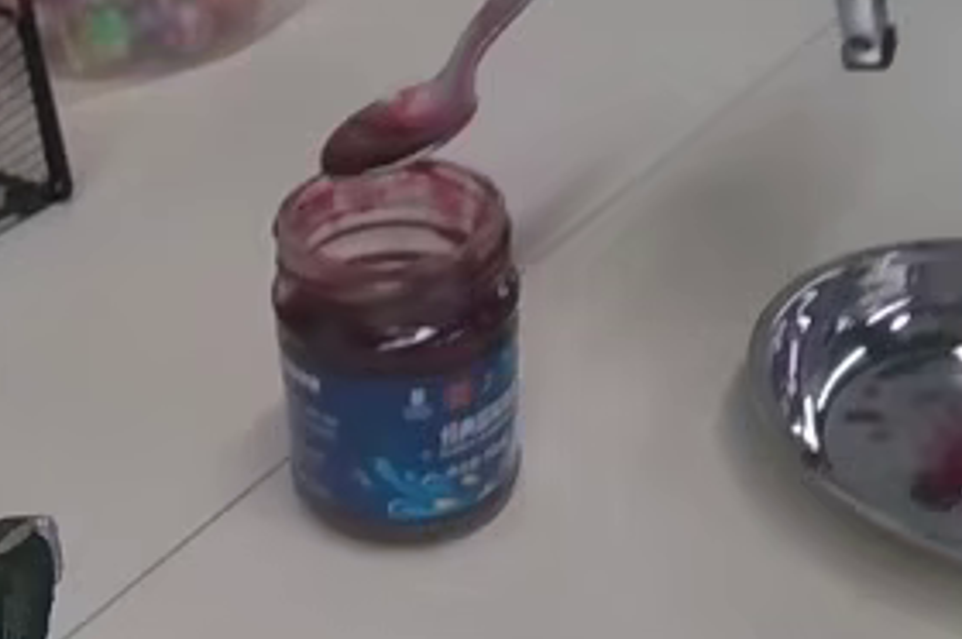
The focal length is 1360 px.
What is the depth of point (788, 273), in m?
0.420
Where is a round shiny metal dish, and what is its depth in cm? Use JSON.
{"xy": [946, 379], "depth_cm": 36.5}
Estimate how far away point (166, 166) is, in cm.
49.8
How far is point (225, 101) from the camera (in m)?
0.541
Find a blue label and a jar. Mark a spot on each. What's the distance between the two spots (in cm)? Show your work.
Blue label: pixel (389, 448), depth ≈ 30.6 cm
Jar: pixel (396, 293), depth ≈ 29.0 cm
Offset in the image plane ≈ 3.3 cm
Depth offset = 30.6 - 29.0 = 1.6 cm
Straight-line distance = √(offset in the image plane² + depth offset²) = √(3.3² + 1.6²) = 3.7 cm
